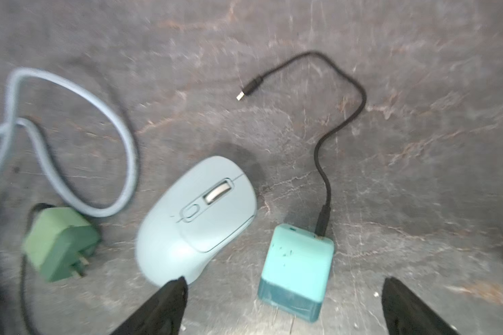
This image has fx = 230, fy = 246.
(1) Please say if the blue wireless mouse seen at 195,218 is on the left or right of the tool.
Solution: left
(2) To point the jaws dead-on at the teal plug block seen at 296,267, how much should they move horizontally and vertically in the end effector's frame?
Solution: right 0.007 metres, down 0.032 metres
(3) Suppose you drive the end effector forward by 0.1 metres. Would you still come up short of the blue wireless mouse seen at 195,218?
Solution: no
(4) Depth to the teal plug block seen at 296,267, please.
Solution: 0.143 metres
